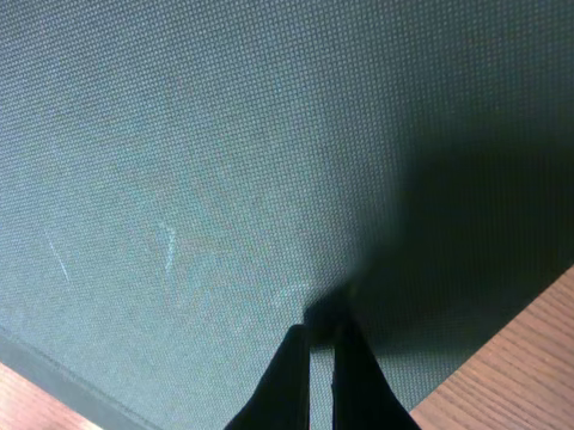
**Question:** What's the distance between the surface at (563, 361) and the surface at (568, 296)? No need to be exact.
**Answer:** The distance is about 3cm.

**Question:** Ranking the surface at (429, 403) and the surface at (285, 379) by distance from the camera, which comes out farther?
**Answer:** My answer is the surface at (429, 403).

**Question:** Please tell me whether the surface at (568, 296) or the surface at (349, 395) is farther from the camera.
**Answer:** The more distant is the surface at (568, 296).

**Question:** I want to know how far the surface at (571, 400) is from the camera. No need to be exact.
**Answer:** About 18cm from the camera.

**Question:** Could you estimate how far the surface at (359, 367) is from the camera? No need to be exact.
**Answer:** Around 7cm.

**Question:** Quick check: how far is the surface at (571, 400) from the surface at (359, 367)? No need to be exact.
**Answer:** They're about 17cm apart.

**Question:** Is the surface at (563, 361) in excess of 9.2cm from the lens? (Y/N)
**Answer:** Y

